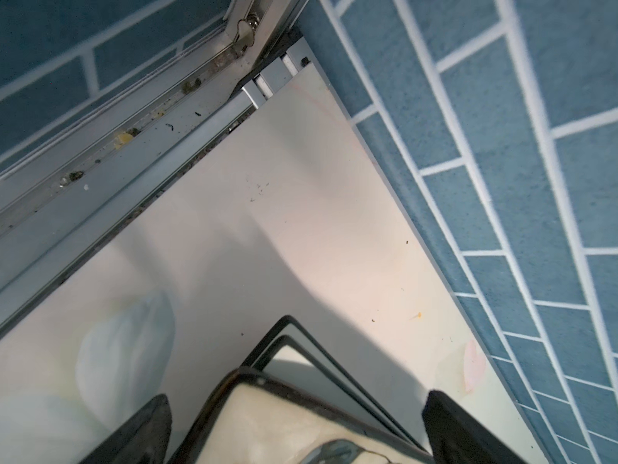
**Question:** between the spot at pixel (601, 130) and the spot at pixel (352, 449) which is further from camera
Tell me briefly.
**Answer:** The spot at pixel (601, 130) lies farther out.

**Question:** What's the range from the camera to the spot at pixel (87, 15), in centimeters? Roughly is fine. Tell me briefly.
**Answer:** 10 cm.

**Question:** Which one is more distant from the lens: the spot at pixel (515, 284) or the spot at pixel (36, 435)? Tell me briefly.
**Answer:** That's the spot at pixel (515, 284).

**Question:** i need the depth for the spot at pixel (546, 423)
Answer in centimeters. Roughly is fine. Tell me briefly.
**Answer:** Somewhere near 38 cm.

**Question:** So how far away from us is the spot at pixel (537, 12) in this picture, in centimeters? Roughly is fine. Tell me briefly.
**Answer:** I'd say 13 cm.

